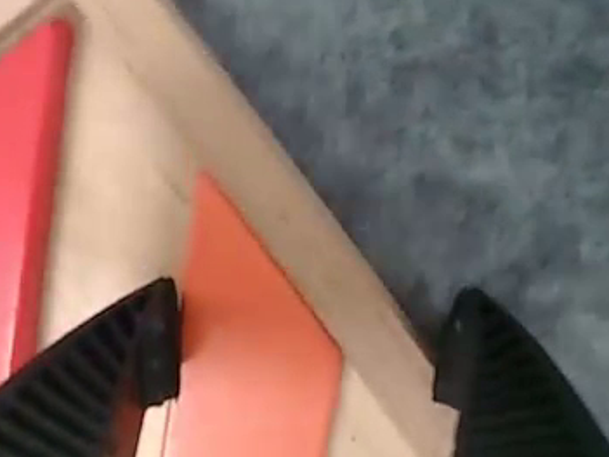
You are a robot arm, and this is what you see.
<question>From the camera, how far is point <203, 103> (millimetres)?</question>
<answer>I'd estimate 109 millimetres.</answer>
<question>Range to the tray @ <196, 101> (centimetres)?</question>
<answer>Its depth is about 10.9 centimetres.</answer>
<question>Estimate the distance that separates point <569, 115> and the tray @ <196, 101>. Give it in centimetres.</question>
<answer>My estimate is 5.1 centimetres.</answer>
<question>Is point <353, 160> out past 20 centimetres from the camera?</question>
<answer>no</answer>
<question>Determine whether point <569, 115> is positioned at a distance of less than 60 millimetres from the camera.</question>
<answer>no</answer>
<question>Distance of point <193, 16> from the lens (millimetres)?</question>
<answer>Close to 108 millimetres.</answer>
